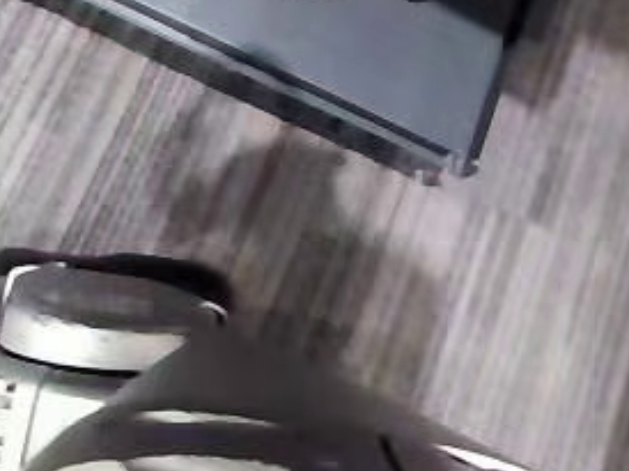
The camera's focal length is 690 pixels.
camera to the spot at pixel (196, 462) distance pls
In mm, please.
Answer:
129 millimetres, roughly.
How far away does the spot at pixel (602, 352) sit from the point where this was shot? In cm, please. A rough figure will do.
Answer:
The camera is 67 centimetres from the spot at pixel (602, 352).
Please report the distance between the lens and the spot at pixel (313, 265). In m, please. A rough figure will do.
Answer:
About 0.61 metres from the camera.
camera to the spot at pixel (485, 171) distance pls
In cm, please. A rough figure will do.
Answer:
The camera is 65 centimetres from the spot at pixel (485, 171).
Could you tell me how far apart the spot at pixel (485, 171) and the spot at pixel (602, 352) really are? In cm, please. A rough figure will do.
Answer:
About 21 centimetres, straight-line.
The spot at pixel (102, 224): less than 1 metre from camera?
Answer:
Yes.
